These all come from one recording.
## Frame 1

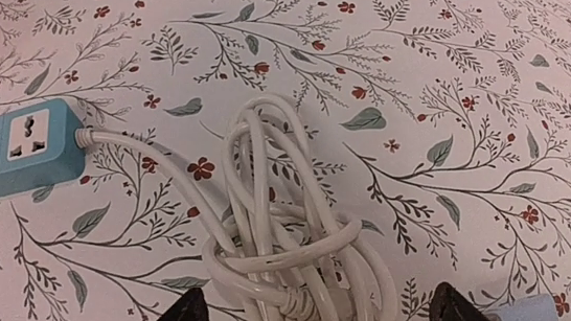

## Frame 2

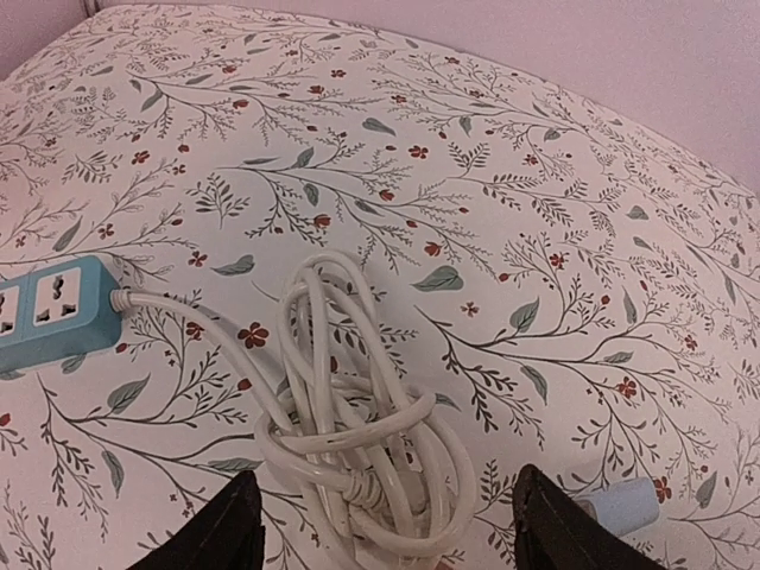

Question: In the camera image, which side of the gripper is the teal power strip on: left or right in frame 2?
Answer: left

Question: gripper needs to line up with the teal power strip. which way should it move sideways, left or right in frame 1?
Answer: left

